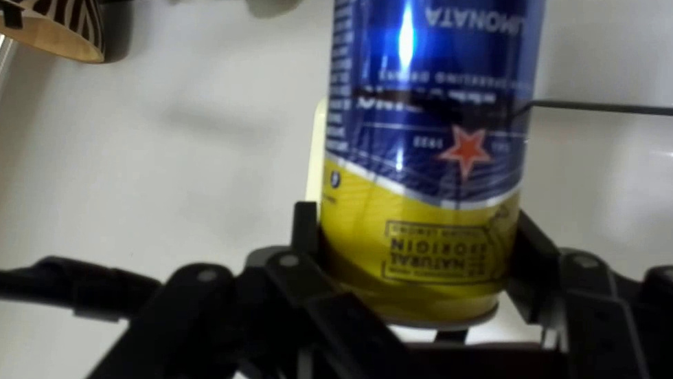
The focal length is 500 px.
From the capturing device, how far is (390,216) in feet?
0.43

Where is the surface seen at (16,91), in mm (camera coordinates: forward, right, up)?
(1207, -778, 237)

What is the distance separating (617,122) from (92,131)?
37.53 inches

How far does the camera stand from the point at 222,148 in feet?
2.57

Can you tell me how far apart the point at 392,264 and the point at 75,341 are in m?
0.91

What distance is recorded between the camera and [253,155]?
2.439ft

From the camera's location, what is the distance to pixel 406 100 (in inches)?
5.04

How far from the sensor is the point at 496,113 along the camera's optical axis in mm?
129

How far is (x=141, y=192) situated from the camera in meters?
0.88

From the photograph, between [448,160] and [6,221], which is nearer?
[448,160]

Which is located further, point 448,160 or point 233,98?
point 233,98

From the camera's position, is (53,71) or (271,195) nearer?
(271,195)

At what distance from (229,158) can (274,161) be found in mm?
92

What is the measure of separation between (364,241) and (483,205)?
32 mm

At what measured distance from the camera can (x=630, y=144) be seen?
31.1 centimetres

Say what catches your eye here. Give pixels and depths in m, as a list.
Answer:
- can [437, 104]: 0.127 m

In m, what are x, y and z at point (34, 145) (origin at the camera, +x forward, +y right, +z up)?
(1.118, -0.681, 0.099)

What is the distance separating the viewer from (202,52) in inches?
33.15
